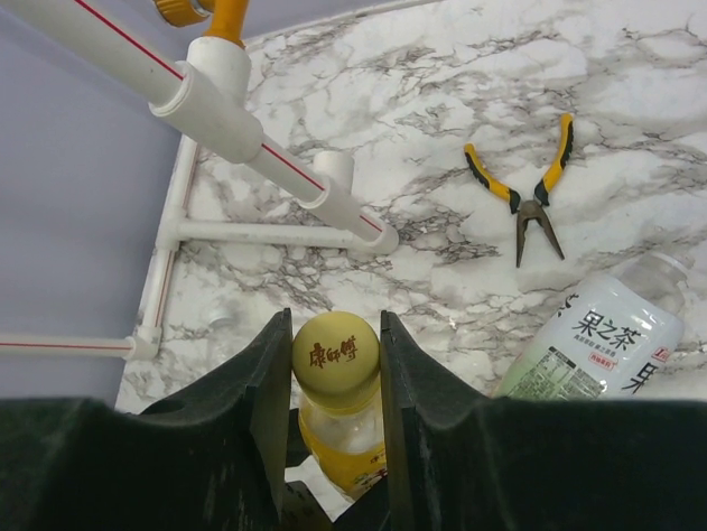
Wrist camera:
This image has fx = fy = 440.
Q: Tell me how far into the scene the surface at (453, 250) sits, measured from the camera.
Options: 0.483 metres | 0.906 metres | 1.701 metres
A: 0.483 metres
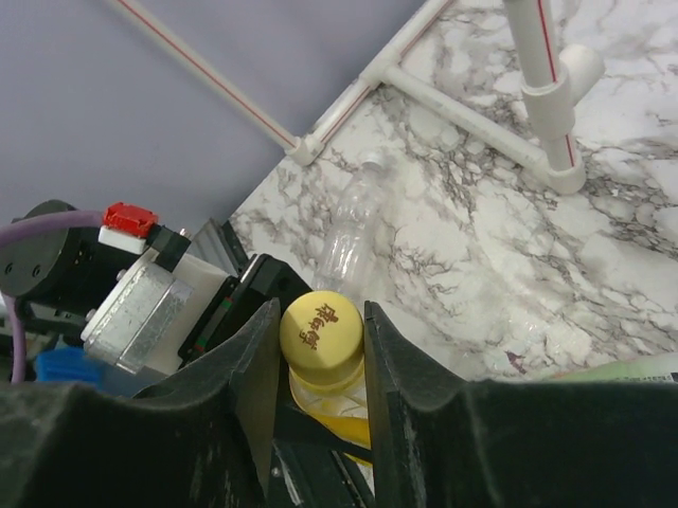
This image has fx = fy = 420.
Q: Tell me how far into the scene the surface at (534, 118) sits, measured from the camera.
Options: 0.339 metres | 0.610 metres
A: 0.339 metres
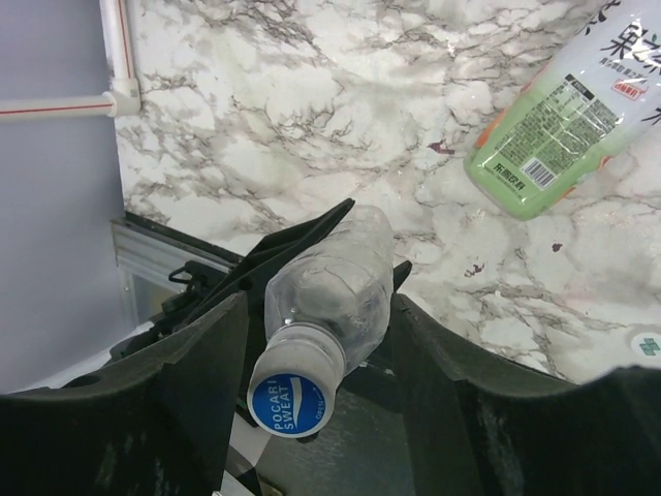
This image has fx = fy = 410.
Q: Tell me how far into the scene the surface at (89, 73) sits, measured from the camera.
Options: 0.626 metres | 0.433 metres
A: 0.626 metres
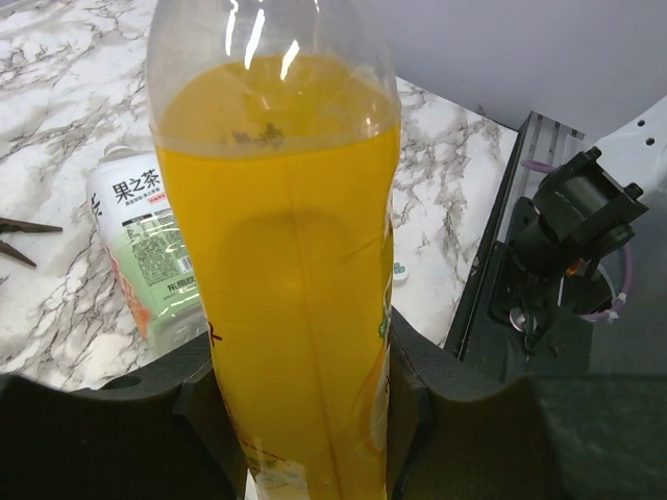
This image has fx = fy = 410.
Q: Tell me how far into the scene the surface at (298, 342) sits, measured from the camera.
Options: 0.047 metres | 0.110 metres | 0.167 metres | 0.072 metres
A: 0.072 metres
